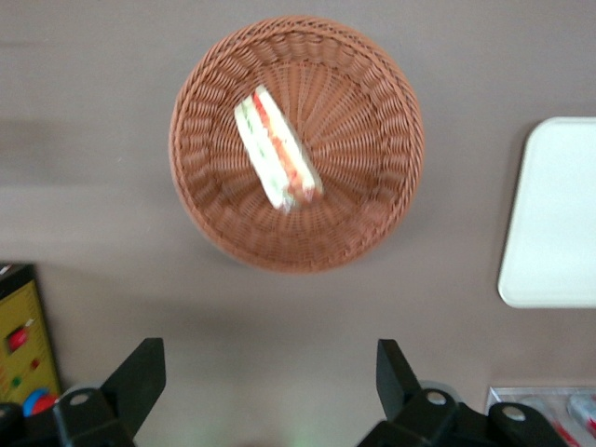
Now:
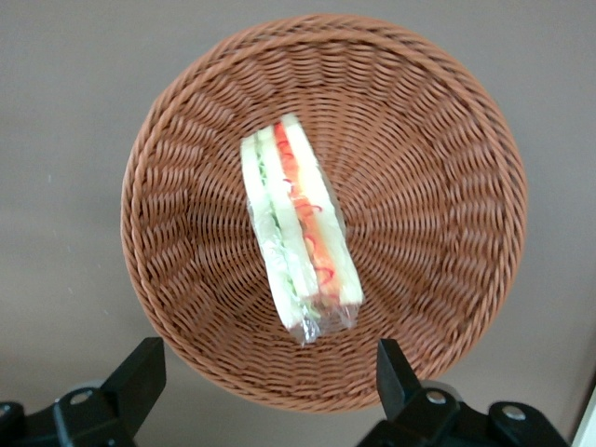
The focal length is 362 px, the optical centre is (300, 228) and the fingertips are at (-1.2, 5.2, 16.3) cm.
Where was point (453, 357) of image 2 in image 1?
[395, 220]
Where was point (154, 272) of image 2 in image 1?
[198, 202]
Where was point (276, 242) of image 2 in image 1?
[263, 165]
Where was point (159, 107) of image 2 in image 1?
[180, 99]
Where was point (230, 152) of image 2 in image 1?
[228, 118]
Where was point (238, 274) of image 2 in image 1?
[249, 197]
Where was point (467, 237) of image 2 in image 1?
[393, 142]
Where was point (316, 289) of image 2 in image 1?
[288, 184]
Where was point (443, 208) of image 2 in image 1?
[376, 126]
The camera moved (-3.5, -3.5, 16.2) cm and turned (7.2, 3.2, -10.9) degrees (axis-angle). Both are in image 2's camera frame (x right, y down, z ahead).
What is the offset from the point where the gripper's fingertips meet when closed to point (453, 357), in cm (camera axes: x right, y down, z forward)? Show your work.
Same point in image 1: (395, 220)
Lens distortion: small
Without the rotation = (395, 220) rotated by (-7.2, -3.2, 10.9) degrees = (370, 281)
Disparity in x = 370 - 453 = -83 px
Pixels from centre = 370 - 300 = 70 px
Depth = (focal length * move right - pixels from centre * move ahead) / disparity = (362 * (-3.5) - 70 * 16.2) / (-83) = (-1267 - 1134) / (-83) = -2401 / (-83) = 28.9 cm
Right of the camera = (x - centre x) * depth / focal length = (453 - 300) * 28.9 / 362 = 12.2 cm
Down from the camera = (y - centre y) * depth / focal length = (357 - 228) * 28.9 / 362 = 10.3 cm
From the fingertips = (right, down, depth) - fingertips = (12.2, 10.3, 28.9) - (-1.2, 5.2, 16.3) = (13.4, 5.1, 12.6) cm
Would the fingertips close on that exact spot? no
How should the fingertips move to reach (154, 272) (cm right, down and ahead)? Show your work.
Same point in image 1: (198, 202)
Lens distortion: small
Without the rotation = (198, 202) rotated by (-7.2, -3.2, 10.9) degrees = (179, 226)
Disparity in y = 226 - 272 = -46 px
Pixels from centre = 226 - 228 = -2 px
Depth = (focal length * move down - pixels from centre * move ahead) / disparity = (362 * (-3.5) - (-2) * 16.2) / (-46) = (-1267 - (-32.4)) / (-46) = -1234.6 / (-46) = 26.8 cm
Right of the camera = (x - centre x) * depth / focal length = (154 - 300) * 26.8 / 362 = -10.8 cm
Down from the camera = (y - centre y) * depth / focal length = (272 - 228) * 26.8 / 362 = 3.3 cm
From the fingertips = (right, down, depth) - fingertips = (-10.8, 3.3, 26.8) - (-1.2, 5.2, 16.3) = (-9.6, -1.9, 10.5) cm
Would the fingertips close on that exact spot? no
